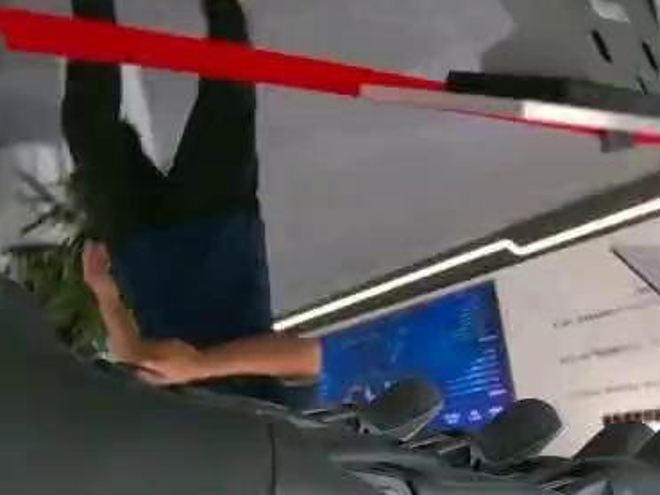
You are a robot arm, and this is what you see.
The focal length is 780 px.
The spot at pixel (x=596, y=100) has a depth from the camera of 0.83 metres.
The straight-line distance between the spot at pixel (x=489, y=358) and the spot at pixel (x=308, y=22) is 4.40 metres.
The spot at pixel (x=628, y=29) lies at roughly 0.96 metres from the camera.
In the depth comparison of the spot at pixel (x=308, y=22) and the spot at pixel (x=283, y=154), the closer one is the spot at pixel (x=308, y=22).
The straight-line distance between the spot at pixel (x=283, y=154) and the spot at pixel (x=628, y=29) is 3.09 metres.
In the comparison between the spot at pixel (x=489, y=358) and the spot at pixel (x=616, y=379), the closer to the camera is the spot at pixel (x=616, y=379).
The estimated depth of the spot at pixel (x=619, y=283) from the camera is 5.51 metres.
